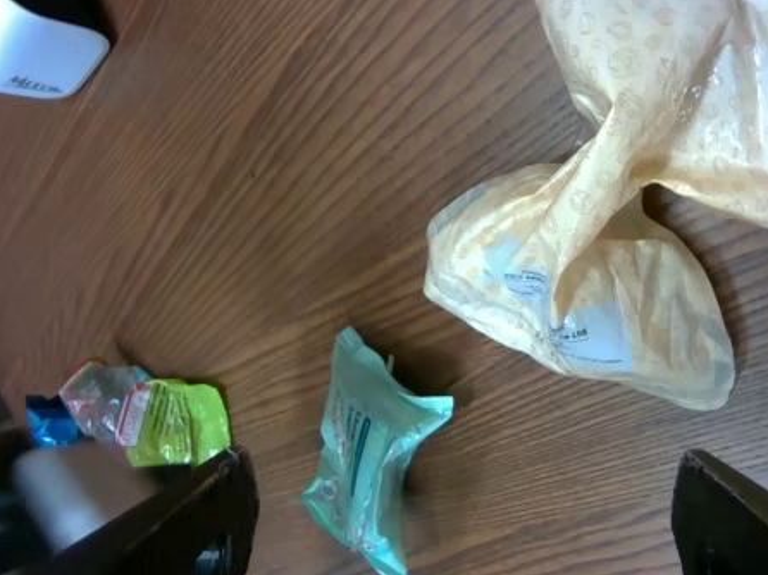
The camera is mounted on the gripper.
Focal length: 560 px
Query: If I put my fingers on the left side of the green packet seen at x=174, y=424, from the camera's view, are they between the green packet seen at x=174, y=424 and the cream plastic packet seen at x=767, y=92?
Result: no
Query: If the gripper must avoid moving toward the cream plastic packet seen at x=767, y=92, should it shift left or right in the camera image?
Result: left
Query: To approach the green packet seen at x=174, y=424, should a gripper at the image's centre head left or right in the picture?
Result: left
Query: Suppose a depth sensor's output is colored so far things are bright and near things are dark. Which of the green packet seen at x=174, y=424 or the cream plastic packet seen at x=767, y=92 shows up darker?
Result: the cream plastic packet
